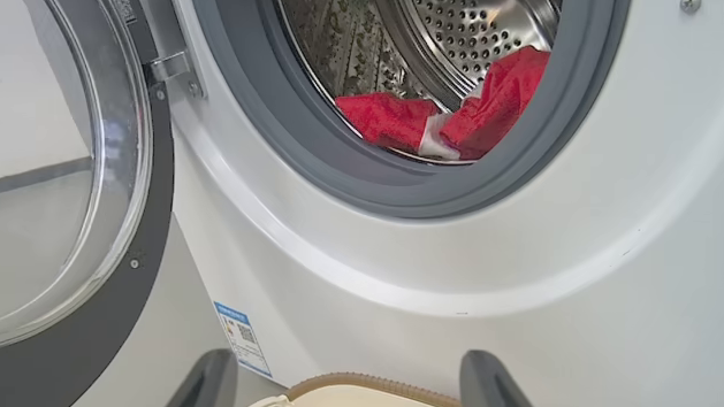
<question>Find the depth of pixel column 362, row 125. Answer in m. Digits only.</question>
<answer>0.496</answer>
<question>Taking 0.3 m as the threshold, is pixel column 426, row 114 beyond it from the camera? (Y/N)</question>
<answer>Y</answer>
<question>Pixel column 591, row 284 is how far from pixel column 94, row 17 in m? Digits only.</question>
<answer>0.397</answer>
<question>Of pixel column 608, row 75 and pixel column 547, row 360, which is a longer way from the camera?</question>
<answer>pixel column 547, row 360</answer>
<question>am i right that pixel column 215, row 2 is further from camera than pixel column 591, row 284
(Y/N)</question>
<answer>Y</answer>
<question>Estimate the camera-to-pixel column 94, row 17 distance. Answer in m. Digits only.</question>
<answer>0.431</answer>
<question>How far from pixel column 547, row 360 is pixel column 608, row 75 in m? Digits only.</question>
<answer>0.190</answer>
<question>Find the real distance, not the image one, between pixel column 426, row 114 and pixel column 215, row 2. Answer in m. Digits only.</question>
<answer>0.193</answer>
